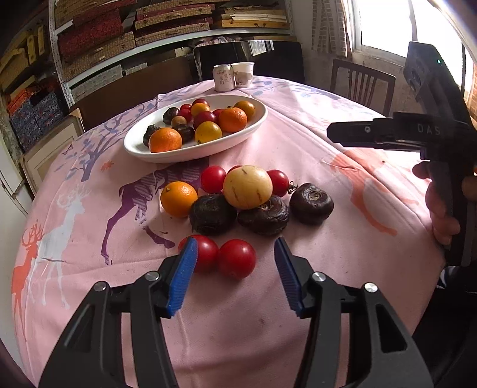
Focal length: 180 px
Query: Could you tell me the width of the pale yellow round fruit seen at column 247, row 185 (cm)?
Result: 3.9 cm.
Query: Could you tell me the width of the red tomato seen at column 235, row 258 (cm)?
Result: 2.7 cm.
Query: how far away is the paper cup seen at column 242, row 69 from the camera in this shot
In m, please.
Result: 0.474 m.
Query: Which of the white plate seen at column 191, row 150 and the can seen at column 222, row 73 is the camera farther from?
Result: The can.
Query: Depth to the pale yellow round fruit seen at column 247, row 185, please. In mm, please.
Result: 138 mm.
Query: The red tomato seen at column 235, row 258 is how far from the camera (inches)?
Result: 4.6 in.
